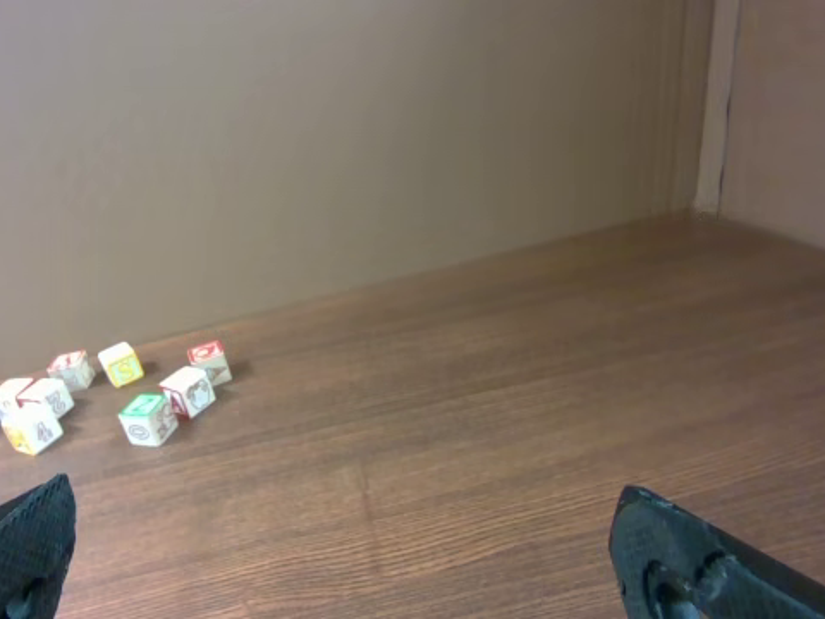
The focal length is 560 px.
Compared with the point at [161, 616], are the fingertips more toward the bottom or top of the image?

Top.

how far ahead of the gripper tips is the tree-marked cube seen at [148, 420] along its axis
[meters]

0.282 meters.

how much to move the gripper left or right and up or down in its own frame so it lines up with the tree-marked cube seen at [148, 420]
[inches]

6.0 inches to the left and 7.3 inches down.

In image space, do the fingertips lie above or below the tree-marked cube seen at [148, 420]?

Below.

